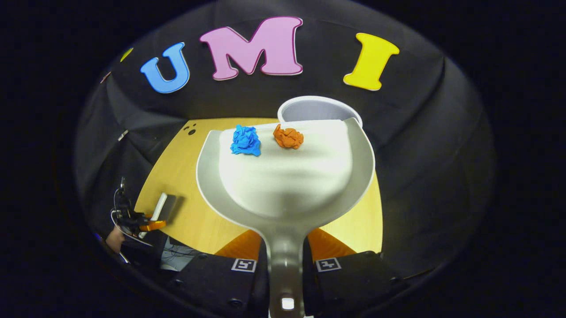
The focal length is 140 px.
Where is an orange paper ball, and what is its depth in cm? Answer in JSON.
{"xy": [288, 137], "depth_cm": 17.9}
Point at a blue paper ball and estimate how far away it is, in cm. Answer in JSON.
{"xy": [245, 140], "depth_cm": 18.3}
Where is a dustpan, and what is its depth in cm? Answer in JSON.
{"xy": [287, 181], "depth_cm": 16.6}
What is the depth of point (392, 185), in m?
0.47
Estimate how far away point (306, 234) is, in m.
0.11
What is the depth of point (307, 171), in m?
0.17
